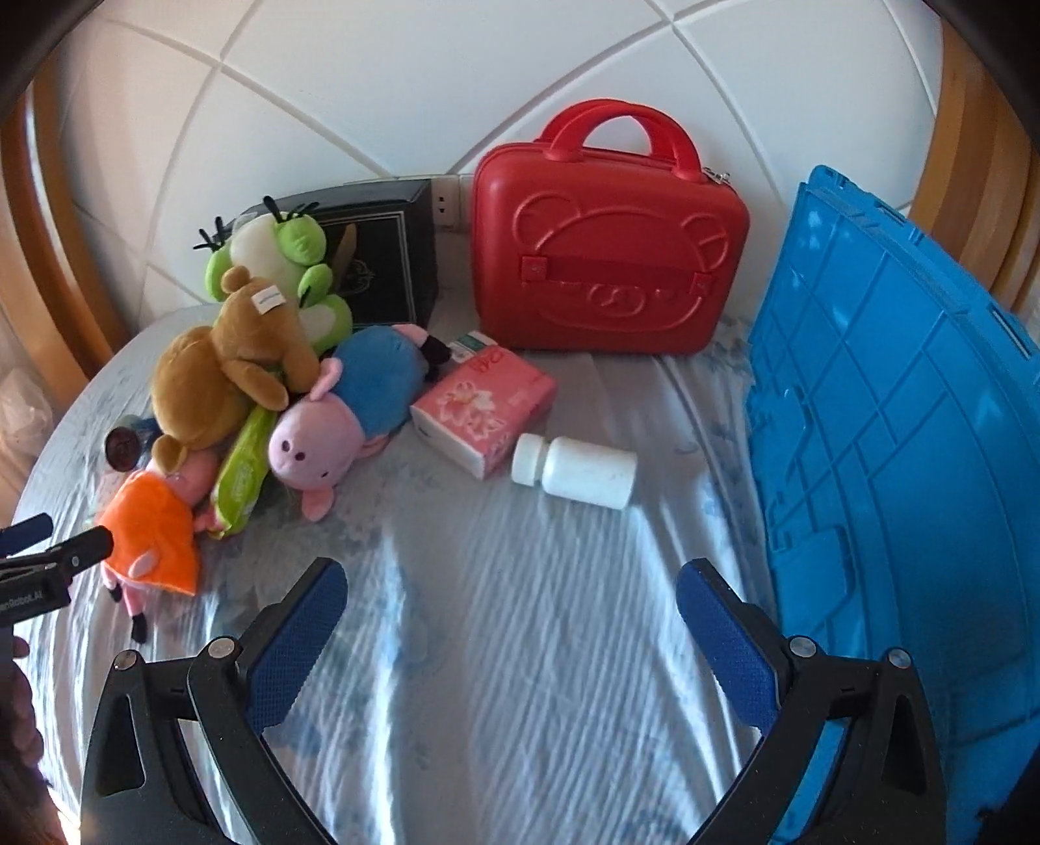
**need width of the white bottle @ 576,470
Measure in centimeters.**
4.7cm

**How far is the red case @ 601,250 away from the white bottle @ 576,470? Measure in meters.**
0.210m

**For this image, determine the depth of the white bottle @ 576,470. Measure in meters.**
0.318m

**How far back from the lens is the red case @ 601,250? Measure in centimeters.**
34.4cm

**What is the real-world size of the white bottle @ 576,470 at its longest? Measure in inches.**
3.9in

